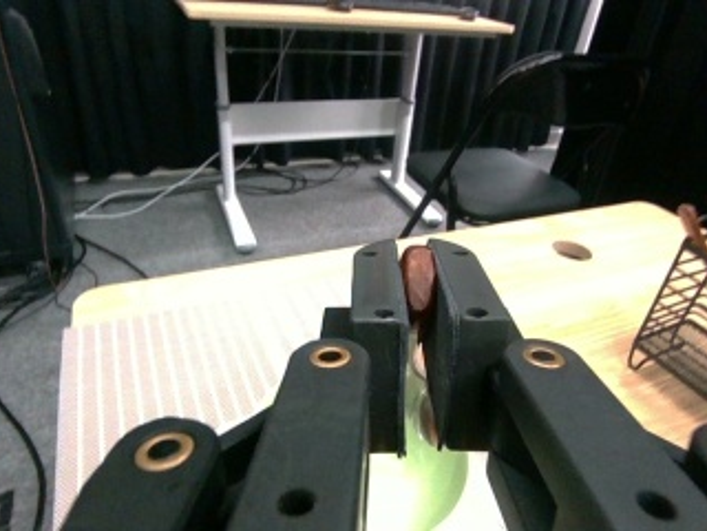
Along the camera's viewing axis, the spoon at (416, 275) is 0.10 metres out.
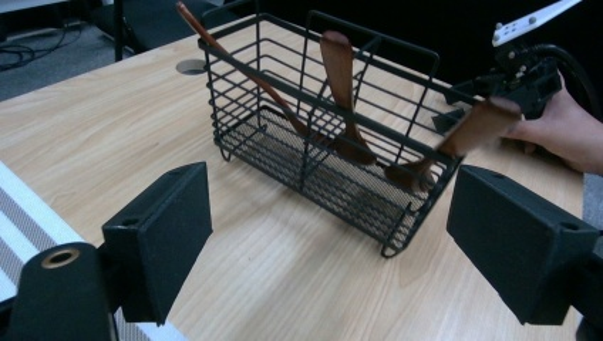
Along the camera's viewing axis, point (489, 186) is 0.08 metres out.
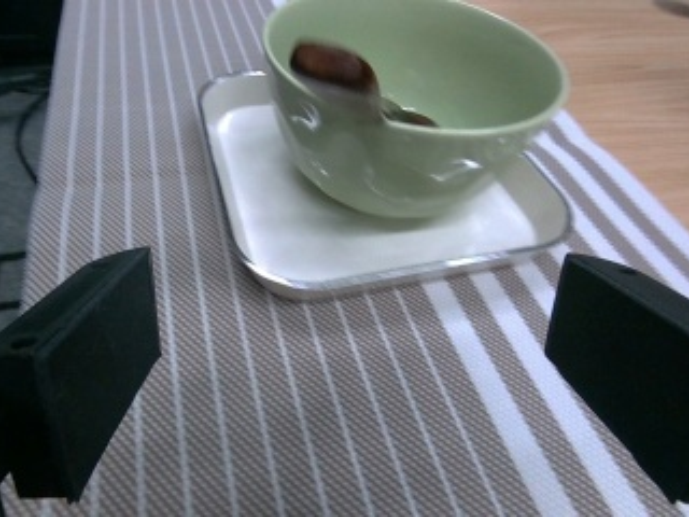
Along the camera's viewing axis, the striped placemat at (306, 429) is 0.15 metres out.
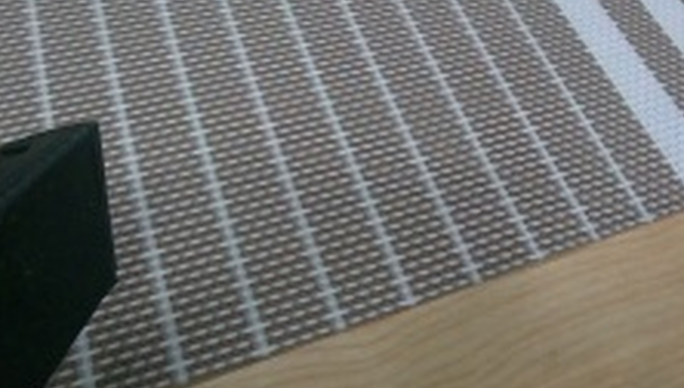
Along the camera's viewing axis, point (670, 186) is 0.13 metres out.
